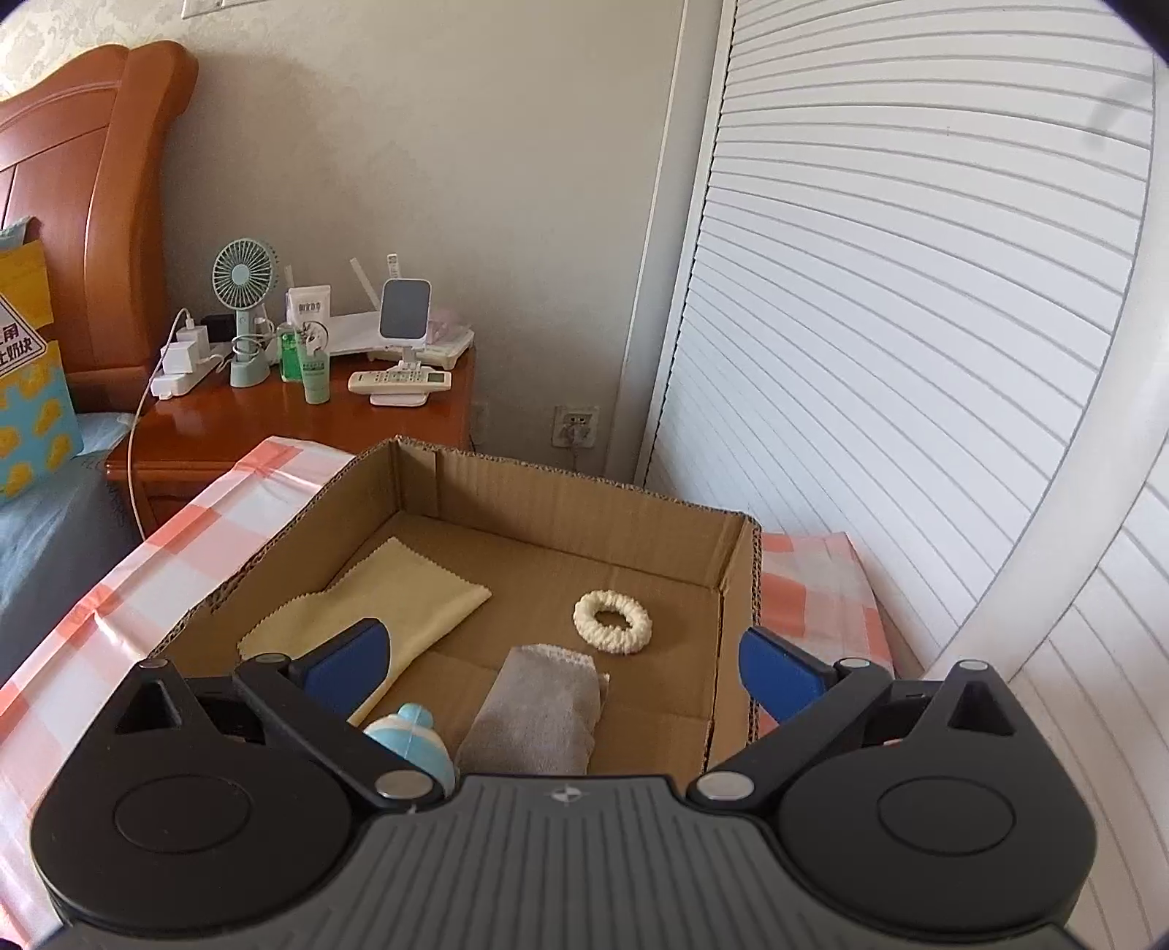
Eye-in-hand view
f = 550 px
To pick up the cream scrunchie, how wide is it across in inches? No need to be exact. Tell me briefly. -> Looks like 2 inches.
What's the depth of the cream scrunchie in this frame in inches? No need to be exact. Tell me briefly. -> The camera is 12 inches from the cream scrunchie.
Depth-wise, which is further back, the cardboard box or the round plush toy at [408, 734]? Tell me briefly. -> Looks like the cardboard box.
